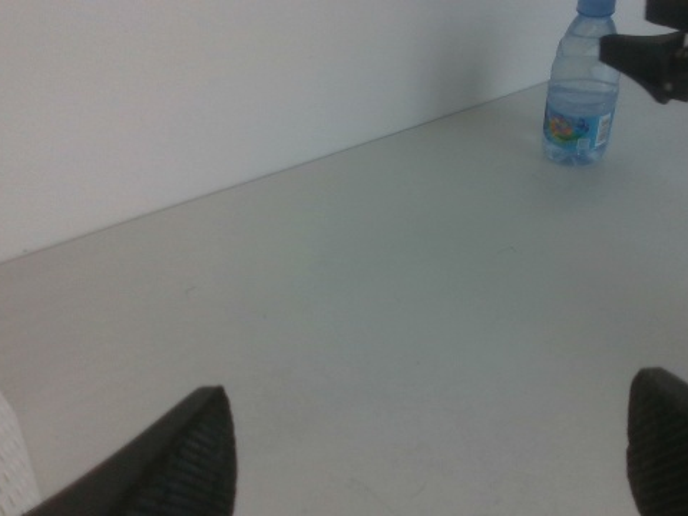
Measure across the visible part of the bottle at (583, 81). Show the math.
True size ≈ 6.0 cm
Edges: (550, 78), (617, 85)
Size in pixels = √((617 − 550)² + (85 − 78)²) = 67 px
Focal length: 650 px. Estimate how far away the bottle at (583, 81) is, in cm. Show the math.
Distance from the camera = focal length × true size / size in pixels = 650 × 6.0 / 67 = 58.2 cm
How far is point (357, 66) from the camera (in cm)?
62.1
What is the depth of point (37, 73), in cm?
49.3
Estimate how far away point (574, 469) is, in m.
0.420
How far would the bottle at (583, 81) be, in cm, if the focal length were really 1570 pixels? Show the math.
Distance from the camera = focal length × true size / size in pixels = 1570 × 6.0 / 67 = 140.6 cm
